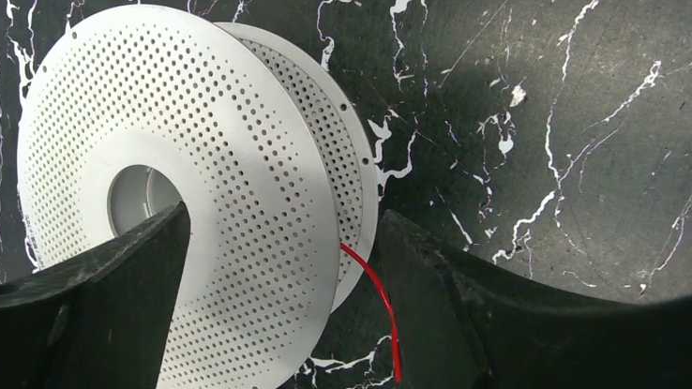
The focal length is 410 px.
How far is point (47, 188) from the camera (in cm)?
21.6
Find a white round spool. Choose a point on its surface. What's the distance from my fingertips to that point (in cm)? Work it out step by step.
Where the fingertips would meet: at (280, 216), depth ≈ 14.9 cm
White round spool: at (155, 97), depth ≈ 17.4 cm
Ahead = object depth - fingertip depth = 17.4 - 14.9 = 2.5 cm
Right of the fingertips ≈ -5.4 cm
Down from the fingertips ≈ -4.8 cm
Distance = √(ahead² + right² + down²) = √(2.5² + (-5.4)² + (-4.8)²) = 7.6 cm
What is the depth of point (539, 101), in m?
0.17
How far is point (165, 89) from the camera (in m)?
0.17
